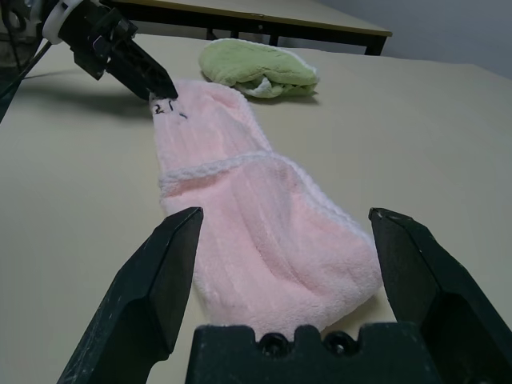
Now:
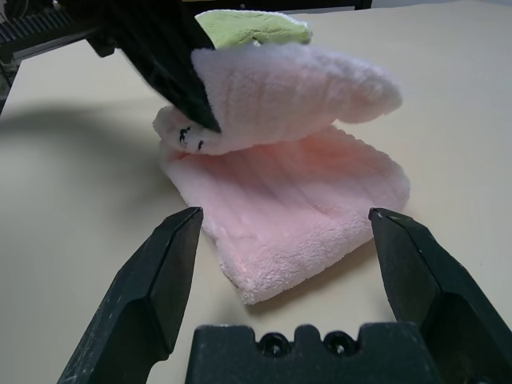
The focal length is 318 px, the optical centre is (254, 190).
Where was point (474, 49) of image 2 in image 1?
[467, 118]
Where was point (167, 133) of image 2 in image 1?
moved
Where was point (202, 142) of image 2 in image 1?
moved
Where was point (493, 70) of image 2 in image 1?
[479, 145]
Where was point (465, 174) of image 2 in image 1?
hidden
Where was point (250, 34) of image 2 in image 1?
[260, 71]
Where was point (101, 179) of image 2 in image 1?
[94, 205]
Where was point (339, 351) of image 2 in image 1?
on the gripper
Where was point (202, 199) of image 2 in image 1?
hidden
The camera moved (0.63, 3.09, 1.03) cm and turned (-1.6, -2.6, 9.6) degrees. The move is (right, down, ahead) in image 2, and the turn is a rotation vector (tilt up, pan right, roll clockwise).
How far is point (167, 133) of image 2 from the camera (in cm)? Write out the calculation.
Match in image 1: it moved, so can't triangulate
Depth ~ 19.4 cm
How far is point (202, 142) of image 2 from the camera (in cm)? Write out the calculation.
Match in image 1: it moved, so can't triangulate
Depth ~ 17.8 cm
